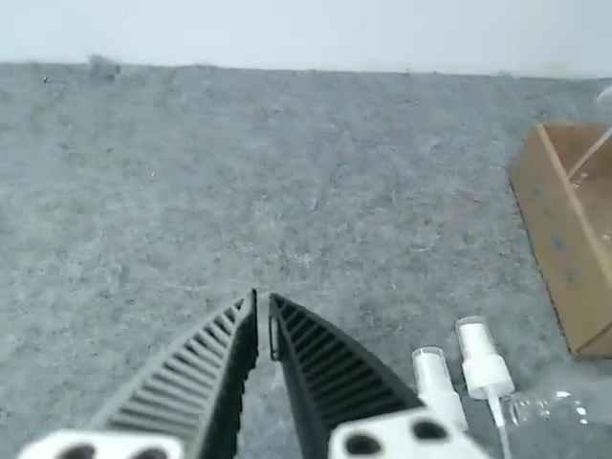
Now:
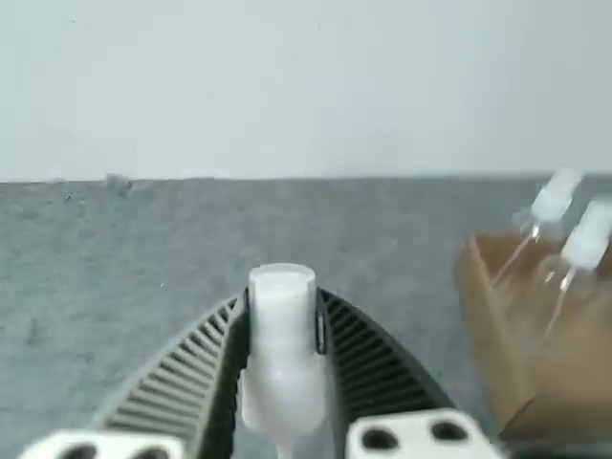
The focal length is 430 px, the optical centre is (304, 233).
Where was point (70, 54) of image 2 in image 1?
out of view
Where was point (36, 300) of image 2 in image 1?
[2, 189]
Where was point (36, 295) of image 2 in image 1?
[2, 183]
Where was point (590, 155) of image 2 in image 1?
out of view
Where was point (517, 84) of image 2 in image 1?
out of view
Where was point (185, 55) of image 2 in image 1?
out of view
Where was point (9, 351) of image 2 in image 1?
out of view
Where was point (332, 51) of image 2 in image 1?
out of view
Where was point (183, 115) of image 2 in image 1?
out of view
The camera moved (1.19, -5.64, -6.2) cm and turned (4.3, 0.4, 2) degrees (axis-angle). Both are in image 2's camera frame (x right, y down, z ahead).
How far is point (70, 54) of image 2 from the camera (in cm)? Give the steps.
In image 1: out of view, so can't triangulate
Depth by eye ≈ 40.5 cm
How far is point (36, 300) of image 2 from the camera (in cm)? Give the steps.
In image 1: (2, 189)
Lens distortion: small
Without the rotation = (2, 189) rotated by (-4.3, -0.4, -2) degrees = (-2, 232)
Parallax in y = 232 - 300 = -68 px
Pixels from centre = 232 - 233 = -1 px
Depth = (focal length × move down - pixels from centre × move ahead) / parallax = (430 × (-5.64) - (-1) × (-6.2)) / (-68) = (-2425.2 - 6.2) / (-68) = -2431.4 / (-68) = 35.8 cm
